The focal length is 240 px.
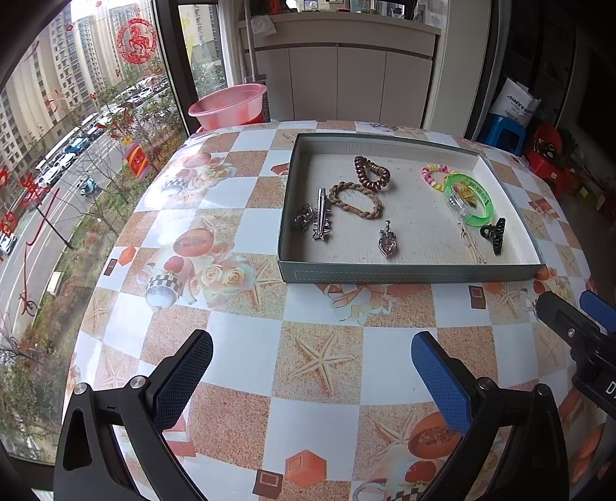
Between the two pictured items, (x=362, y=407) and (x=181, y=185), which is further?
(x=181, y=185)

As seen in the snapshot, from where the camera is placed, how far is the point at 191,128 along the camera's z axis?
1.019 meters

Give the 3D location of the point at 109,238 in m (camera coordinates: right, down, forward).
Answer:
(-0.786, -0.099, 0.679)

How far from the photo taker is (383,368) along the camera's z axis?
6.58 inches

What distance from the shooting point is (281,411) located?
0.152m

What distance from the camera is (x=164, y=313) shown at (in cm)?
19.7

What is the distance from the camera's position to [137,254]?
0.239 metres

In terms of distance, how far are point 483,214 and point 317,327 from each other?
0.259 m

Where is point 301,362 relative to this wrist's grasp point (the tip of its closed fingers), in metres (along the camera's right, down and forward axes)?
(-0.007, 0.042, 0.043)

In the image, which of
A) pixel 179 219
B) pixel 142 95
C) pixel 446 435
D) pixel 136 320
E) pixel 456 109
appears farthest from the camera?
pixel 456 109

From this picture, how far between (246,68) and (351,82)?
2.187ft

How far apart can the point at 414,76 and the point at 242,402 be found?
65.37 inches

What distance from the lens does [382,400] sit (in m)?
0.153

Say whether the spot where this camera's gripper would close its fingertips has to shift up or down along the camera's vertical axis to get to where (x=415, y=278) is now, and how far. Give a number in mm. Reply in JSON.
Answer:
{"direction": "up", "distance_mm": 22}

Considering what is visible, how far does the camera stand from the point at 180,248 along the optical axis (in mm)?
239

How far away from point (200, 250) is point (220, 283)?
5.1 cm

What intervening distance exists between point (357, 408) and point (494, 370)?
0.439 ft

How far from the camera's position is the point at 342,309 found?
197mm

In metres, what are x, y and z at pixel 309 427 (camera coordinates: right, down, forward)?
(-0.001, 0.120, 0.145)

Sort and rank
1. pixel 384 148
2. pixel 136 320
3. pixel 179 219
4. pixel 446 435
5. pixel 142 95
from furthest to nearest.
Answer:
pixel 142 95, pixel 384 148, pixel 179 219, pixel 136 320, pixel 446 435

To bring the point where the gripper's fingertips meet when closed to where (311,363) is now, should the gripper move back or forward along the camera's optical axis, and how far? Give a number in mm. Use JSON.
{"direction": "forward", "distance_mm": 42}

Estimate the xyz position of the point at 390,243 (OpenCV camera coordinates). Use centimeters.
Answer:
(7.8, -2.0, 22.1)

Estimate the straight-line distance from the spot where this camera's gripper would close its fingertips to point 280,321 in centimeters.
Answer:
6.8

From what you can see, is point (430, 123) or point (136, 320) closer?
point (136, 320)

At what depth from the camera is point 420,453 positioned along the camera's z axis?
124 mm

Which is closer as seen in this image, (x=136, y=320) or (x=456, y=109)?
(x=136, y=320)

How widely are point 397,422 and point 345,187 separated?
0.247m
